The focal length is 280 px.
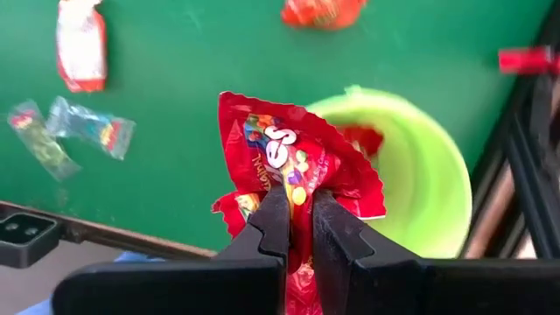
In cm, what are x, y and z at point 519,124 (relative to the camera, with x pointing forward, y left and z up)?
(25.6, -21.9, 2.8)

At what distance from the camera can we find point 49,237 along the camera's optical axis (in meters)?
0.281

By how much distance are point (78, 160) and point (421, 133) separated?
31.3cm

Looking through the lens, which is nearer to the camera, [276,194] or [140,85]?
[276,194]

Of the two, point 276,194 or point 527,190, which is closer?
point 276,194

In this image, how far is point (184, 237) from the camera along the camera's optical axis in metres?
0.308

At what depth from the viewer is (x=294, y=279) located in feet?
0.317

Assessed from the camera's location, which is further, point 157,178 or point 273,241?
point 157,178

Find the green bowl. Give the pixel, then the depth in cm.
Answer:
(420,176), 21.6 cm

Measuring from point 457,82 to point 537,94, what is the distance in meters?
0.064

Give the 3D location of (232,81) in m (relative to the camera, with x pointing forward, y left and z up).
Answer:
(0.269, 0.044, 0.069)

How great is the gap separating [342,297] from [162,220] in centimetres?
27.7

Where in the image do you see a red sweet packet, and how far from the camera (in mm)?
[293,166], 99 mm

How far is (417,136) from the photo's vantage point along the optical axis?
0.188m

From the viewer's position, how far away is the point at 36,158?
28.6 cm

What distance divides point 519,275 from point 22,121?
1.221 feet

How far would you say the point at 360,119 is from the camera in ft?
0.812

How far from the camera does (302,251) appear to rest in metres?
0.094

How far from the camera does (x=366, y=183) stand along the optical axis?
0.106 meters
